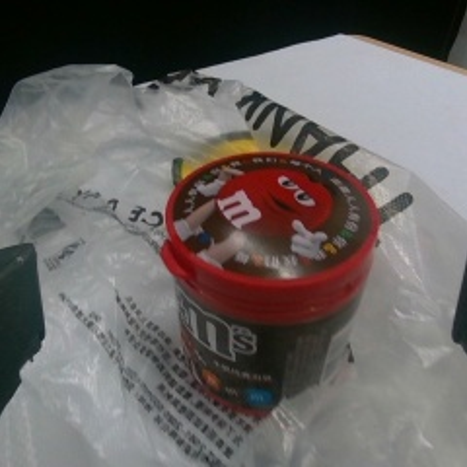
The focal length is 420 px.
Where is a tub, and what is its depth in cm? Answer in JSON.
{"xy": [269, 283], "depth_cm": 10.7}
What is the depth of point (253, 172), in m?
0.139
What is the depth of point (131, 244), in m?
0.197
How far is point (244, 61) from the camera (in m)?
0.430
